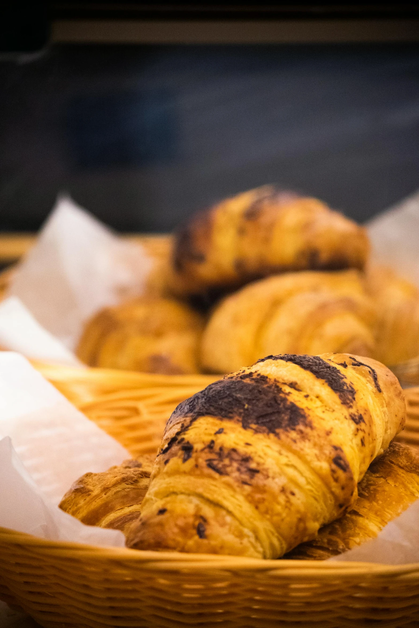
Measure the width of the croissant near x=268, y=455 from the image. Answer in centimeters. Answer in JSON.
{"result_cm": 7.5}

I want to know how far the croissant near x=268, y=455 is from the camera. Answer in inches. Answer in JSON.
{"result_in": 14.0}

